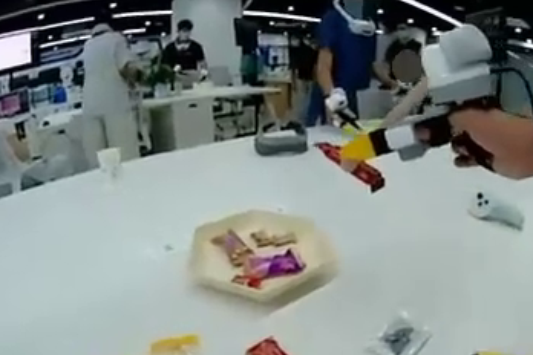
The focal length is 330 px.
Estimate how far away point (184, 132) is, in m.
2.695
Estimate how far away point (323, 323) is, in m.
0.364
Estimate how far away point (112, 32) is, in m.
1.684
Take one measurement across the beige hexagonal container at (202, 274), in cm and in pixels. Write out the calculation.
Physical span ≈ 21.7 cm
Edges: (192, 242), (334, 271)
Apparent span = √((334 − 192)² + (271 − 242)²) = 145 px
